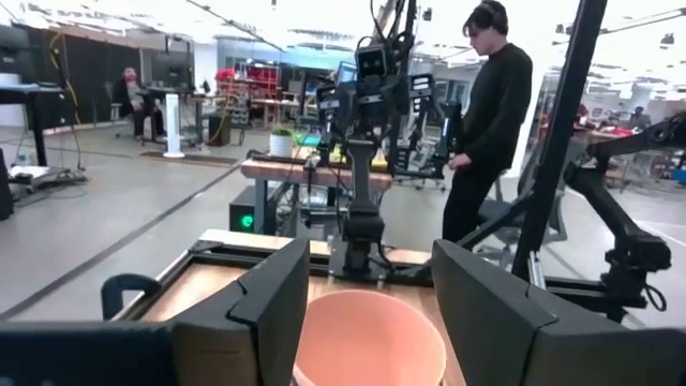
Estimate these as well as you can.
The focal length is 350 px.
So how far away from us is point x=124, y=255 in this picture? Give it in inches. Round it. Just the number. 101
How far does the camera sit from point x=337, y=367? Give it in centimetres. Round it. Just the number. 35
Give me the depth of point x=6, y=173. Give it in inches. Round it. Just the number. 117
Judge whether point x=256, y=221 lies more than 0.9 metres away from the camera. yes
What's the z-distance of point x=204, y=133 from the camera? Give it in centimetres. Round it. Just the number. 580
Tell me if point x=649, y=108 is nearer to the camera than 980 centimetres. yes
